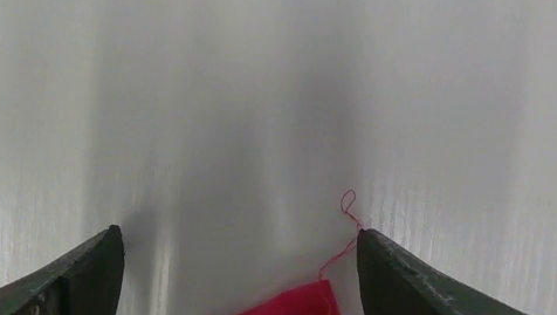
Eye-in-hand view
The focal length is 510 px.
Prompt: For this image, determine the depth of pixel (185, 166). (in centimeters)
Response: The camera is 14.5 centimeters from pixel (185, 166).

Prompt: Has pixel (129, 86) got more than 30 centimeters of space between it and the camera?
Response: Nope.

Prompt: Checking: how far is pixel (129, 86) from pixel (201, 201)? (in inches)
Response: About 1.5 inches, straight-line.

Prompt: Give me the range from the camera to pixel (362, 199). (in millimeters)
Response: The depth is 150 millimeters.

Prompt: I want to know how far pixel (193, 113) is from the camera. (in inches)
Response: Roughly 5.7 inches.

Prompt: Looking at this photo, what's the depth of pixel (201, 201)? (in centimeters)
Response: The camera is 14.6 centimeters from pixel (201, 201).

